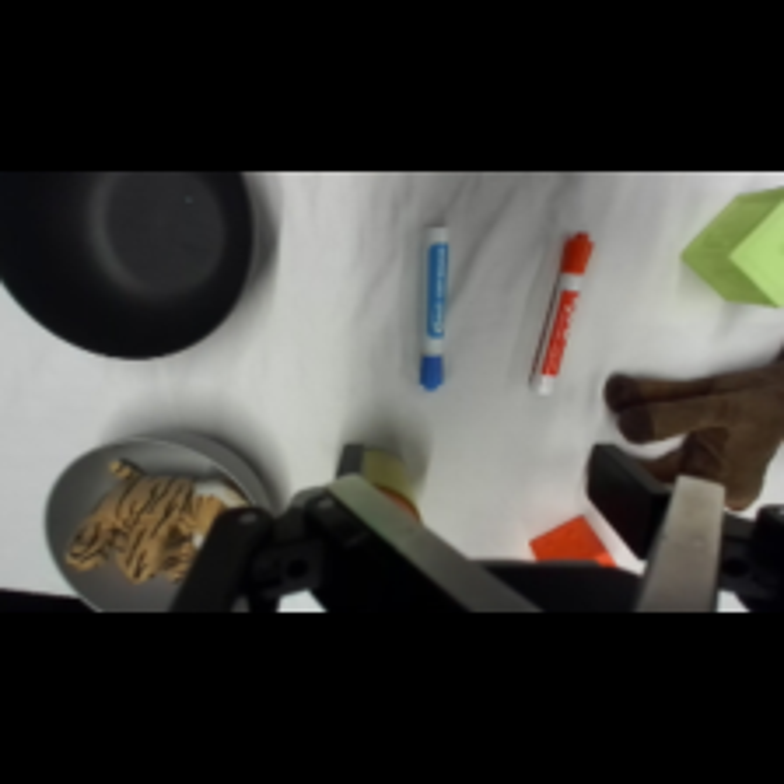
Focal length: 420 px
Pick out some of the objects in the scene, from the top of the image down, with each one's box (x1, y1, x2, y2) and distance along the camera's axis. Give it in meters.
black pan: [0, 172, 252, 360], 0.318 m
light green block: [682, 189, 784, 308], 0.266 m
blue marker: [420, 228, 448, 392], 0.326 m
red marker: [532, 234, 595, 396], 0.302 m
brown plush toy: [606, 364, 784, 511], 0.299 m
gray bowl: [46, 434, 270, 612], 0.339 m
tiger plush toy: [66, 462, 248, 584], 0.326 m
red block: [532, 518, 616, 567], 0.364 m

